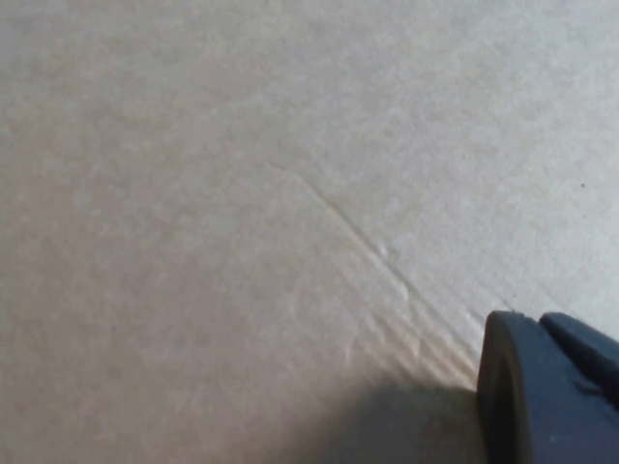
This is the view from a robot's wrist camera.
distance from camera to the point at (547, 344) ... 0.10 metres
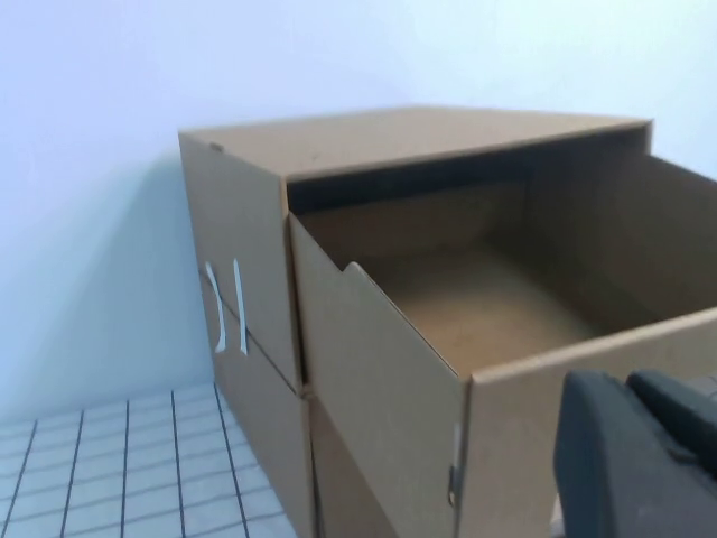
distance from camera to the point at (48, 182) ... 0.65 metres
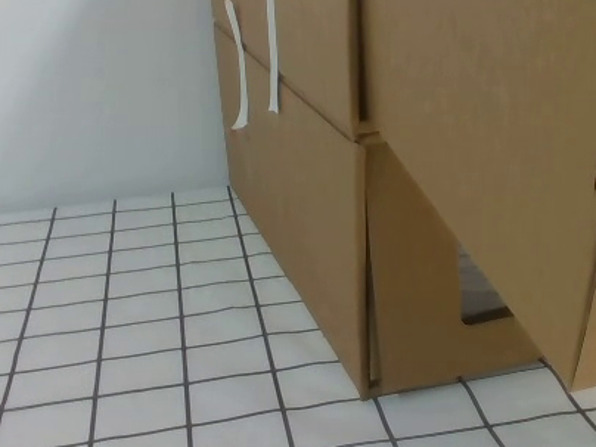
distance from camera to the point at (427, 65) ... 0.32 metres
